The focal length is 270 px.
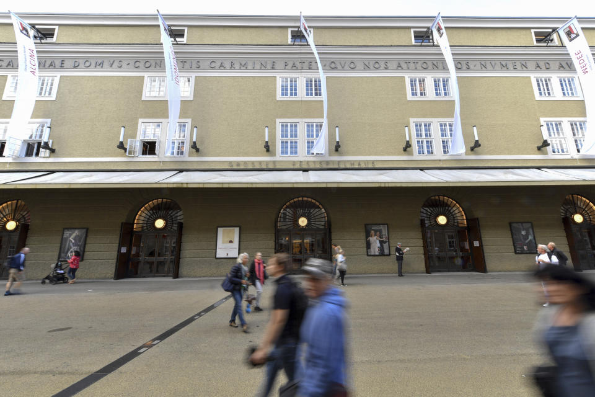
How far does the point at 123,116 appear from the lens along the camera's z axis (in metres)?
15.2

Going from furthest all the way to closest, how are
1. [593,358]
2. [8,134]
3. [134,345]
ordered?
[8,134] → [134,345] → [593,358]

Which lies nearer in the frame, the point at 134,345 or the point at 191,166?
the point at 134,345

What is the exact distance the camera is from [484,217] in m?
14.6

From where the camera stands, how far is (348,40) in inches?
680

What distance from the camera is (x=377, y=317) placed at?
6488 mm

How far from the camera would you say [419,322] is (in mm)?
6027

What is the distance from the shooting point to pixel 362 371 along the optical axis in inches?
152

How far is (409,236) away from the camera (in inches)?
568

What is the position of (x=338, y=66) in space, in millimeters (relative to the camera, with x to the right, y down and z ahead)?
(2497, -8139, 16531)

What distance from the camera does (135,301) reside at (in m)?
8.74

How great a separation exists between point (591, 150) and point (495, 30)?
937 cm

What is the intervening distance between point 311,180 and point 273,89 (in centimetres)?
719

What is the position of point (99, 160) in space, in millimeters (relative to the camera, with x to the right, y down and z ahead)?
(-10671, -2054, 14484)

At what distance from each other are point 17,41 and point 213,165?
13.1 meters

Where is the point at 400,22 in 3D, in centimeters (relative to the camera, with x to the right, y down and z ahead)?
(671, -1143, 1748)

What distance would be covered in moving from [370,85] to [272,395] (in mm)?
16484

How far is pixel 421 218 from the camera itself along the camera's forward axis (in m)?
14.9

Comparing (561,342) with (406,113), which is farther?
(406,113)

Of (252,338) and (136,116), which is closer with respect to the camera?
(252,338)

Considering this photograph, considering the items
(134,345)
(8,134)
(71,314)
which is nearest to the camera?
(134,345)

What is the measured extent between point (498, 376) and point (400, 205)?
11.6 metres

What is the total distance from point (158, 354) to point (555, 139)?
828 inches
